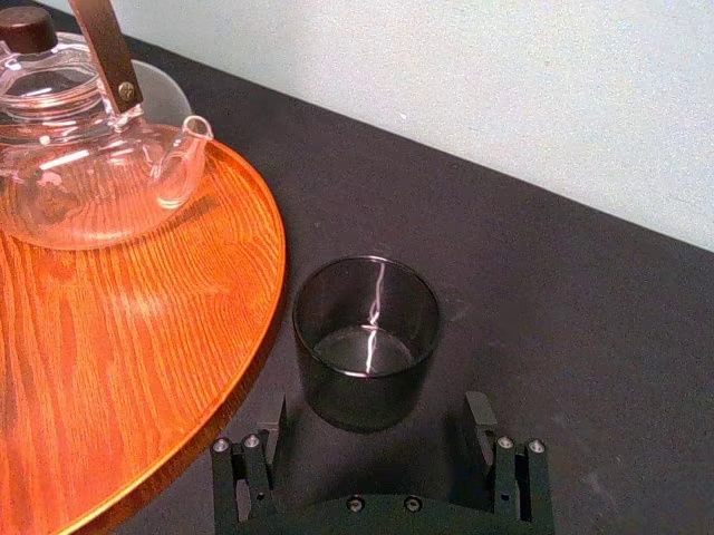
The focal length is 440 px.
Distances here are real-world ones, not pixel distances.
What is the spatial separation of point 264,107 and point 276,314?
257 mm

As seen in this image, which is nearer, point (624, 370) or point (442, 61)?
point (624, 370)

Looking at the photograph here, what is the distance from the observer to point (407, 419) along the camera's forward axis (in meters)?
0.220

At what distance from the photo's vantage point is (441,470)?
0.668 ft

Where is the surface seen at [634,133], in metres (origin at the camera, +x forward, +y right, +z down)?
(0.294, 0.185, -0.095)

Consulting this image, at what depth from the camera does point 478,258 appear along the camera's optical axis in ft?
0.969

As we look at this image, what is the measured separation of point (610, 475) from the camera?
0.204 m

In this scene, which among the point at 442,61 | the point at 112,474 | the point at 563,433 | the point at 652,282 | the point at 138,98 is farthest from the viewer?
the point at 442,61

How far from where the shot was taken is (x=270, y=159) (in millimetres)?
364

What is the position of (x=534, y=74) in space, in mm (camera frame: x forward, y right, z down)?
(304, 122, -140)

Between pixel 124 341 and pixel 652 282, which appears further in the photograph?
pixel 652 282

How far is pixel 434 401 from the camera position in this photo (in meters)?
0.226

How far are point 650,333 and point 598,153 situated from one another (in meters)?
0.135

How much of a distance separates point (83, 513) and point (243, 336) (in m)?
0.105

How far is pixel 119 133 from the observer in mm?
243

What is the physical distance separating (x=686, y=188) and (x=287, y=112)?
330 mm

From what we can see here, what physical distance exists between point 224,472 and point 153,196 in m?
0.183

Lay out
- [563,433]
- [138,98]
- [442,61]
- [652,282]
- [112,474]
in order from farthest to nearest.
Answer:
1. [442,61]
2. [652,282]
3. [138,98]
4. [563,433]
5. [112,474]

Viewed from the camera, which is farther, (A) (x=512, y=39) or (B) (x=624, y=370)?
(A) (x=512, y=39)

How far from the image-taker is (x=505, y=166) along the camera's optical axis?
1.186 ft

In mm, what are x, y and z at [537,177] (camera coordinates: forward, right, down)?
(352, 143, -78)

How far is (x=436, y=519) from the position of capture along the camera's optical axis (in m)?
0.118

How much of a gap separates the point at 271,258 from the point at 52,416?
0.467 feet
